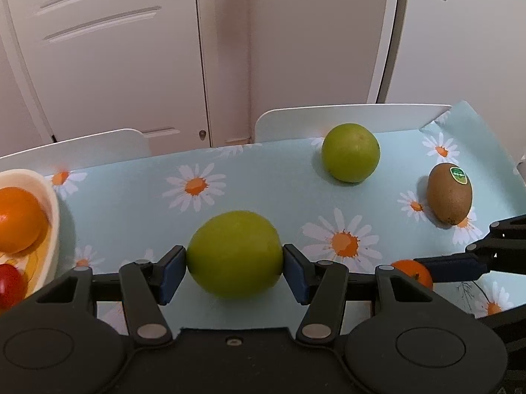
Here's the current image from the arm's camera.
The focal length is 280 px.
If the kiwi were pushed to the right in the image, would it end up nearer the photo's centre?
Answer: no
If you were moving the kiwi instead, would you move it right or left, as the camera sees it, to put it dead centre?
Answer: left
